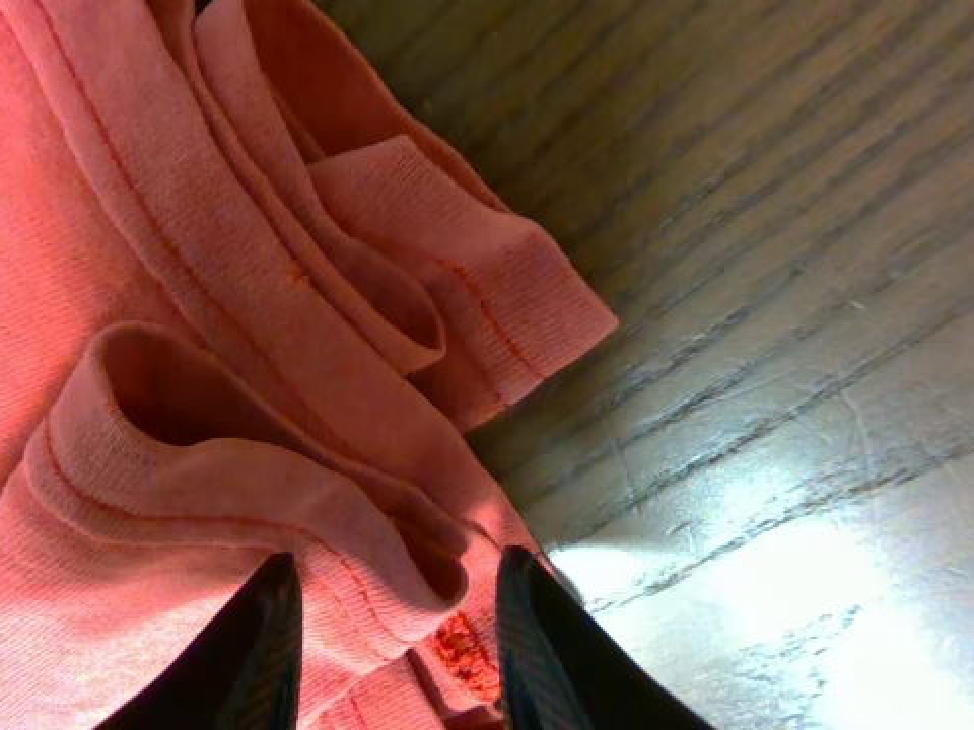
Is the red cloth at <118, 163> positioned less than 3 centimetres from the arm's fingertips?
No.
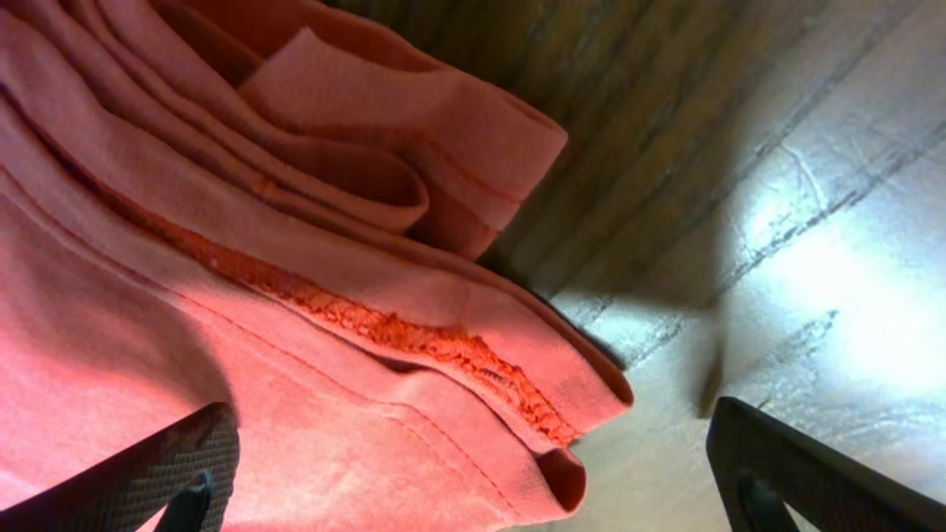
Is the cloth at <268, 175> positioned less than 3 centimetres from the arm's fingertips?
No.
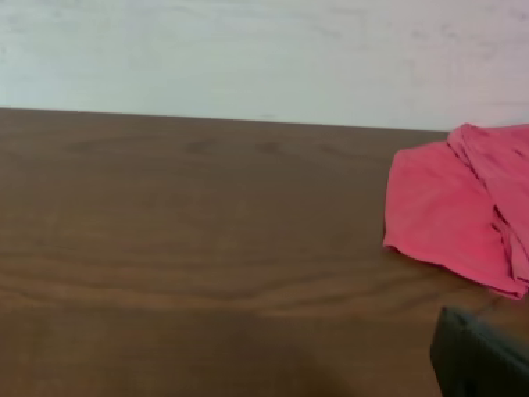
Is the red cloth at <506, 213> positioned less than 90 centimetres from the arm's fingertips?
Yes.
